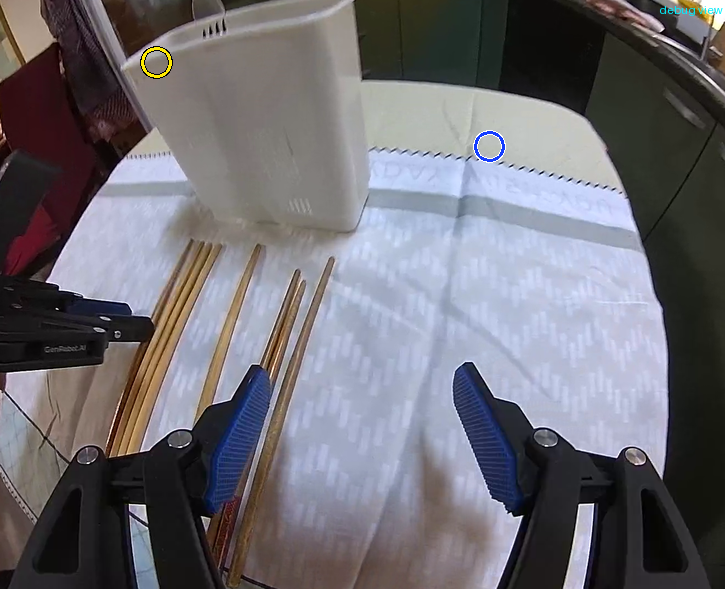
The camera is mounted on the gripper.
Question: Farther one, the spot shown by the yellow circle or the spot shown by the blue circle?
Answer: the spot shown by the blue circle

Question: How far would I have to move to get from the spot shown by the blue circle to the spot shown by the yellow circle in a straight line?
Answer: 10.9 in

